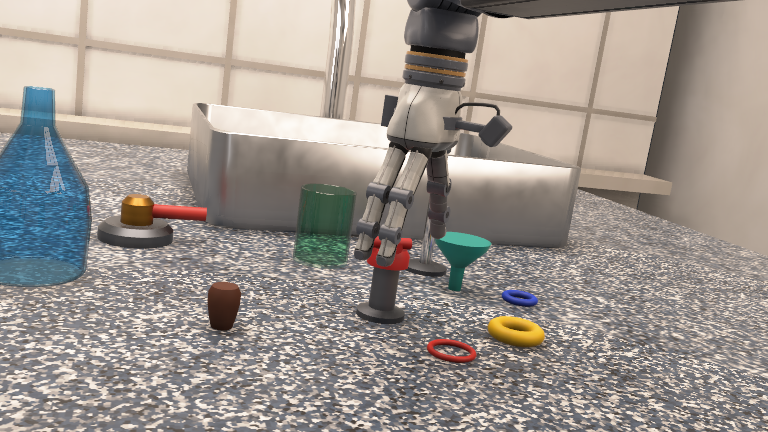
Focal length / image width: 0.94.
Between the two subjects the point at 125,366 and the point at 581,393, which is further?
the point at 581,393

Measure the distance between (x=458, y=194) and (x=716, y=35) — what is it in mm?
1622

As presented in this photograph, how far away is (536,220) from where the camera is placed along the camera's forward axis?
119.8 centimetres

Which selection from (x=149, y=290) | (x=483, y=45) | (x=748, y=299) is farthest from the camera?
(x=483, y=45)

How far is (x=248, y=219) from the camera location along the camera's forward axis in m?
1.050

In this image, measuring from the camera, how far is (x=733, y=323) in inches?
36.53

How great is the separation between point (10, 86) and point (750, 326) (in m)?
1.650

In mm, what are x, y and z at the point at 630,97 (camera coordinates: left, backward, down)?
(-773, -2270, -372)

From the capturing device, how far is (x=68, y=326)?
2.064ft

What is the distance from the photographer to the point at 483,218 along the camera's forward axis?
3.828ft

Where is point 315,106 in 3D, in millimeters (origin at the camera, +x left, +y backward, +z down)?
(187, -1973, -298)

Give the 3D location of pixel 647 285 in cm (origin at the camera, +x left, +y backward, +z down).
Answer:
(-38.7, -106.3, 10.2)

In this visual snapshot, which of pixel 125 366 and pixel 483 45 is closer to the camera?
pixel 125 366

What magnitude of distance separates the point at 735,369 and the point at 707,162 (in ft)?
5.732

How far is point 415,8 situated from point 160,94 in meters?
1.331

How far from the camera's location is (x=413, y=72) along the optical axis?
0.665 m

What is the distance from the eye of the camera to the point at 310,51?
1.934 metres

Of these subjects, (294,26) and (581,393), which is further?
(294,26)

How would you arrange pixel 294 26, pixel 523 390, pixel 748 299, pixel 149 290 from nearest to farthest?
pixel 523 390 < pixel 149 290 < pixel 748 299 < pixel 294 26

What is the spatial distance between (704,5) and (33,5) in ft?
6.622

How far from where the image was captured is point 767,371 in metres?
0.766

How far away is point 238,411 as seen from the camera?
523 mm

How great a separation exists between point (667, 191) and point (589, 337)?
1583 millimetres
